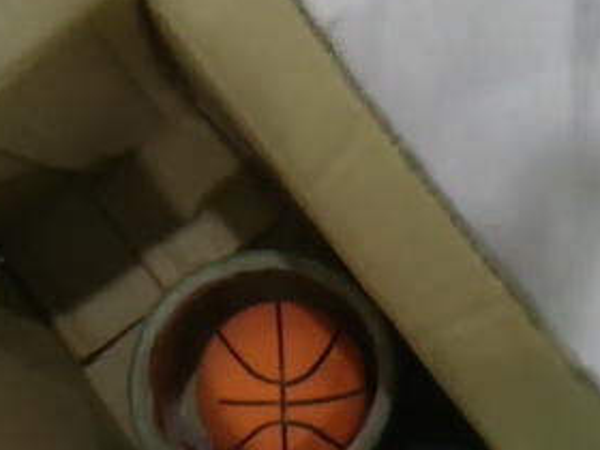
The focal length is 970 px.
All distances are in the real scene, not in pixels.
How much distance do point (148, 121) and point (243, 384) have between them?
100mm

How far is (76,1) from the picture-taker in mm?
235

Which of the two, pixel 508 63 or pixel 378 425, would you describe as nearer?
pixel 378 425

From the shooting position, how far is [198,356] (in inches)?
12.96

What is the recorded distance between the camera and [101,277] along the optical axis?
363 millimetres

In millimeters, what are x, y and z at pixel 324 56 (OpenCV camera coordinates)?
(5, -32, 187)

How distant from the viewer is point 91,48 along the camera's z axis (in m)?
0.25

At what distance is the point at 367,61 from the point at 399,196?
19.2 centimetres

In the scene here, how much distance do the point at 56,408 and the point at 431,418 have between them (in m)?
0.12

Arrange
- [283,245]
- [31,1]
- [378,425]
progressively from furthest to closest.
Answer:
[283,245], [378,425], [31,1]

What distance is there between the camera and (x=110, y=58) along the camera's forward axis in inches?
10.64

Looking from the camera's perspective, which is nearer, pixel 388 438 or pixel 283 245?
pixel 388 438

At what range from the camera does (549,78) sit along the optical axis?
0.37 meters

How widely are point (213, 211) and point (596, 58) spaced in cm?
15.8

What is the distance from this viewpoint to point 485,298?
7.44 inches

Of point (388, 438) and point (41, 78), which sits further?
point (388, 438)

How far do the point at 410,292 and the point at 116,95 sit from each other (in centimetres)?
12.8

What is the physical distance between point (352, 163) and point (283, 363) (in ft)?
0.41

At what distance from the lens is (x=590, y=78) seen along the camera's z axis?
370mm

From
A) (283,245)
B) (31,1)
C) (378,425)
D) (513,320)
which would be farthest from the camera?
(283,245)

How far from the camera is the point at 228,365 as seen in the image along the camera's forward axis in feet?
1.03

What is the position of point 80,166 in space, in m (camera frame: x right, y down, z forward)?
(-0.076, -0.020, 0.341)

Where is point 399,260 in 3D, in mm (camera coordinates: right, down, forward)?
(22, 8, 209)
